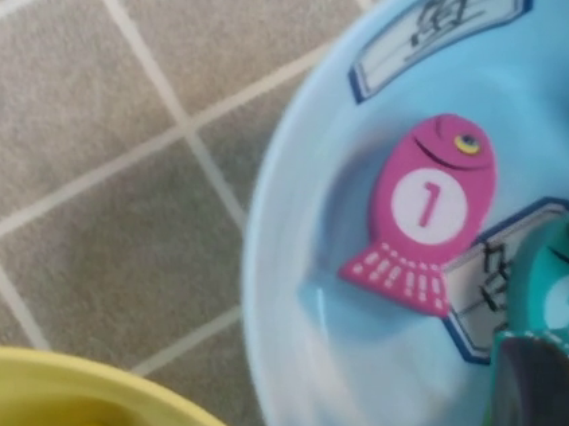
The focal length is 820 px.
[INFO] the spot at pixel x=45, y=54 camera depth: 17cm.
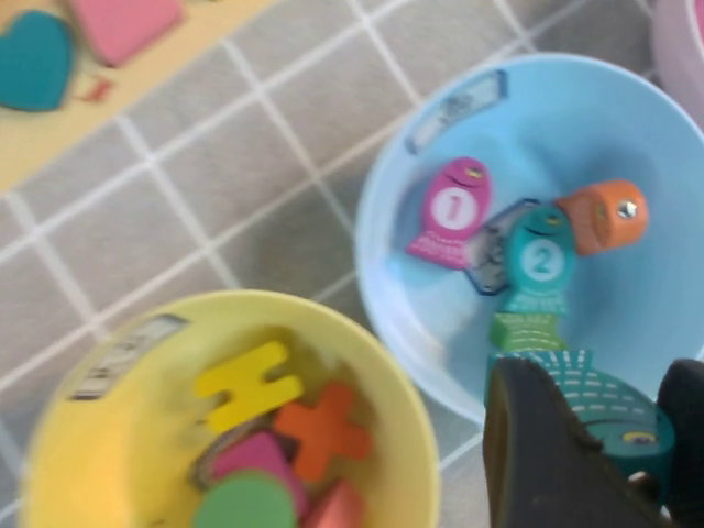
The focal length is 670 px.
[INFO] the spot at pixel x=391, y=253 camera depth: 24cm.
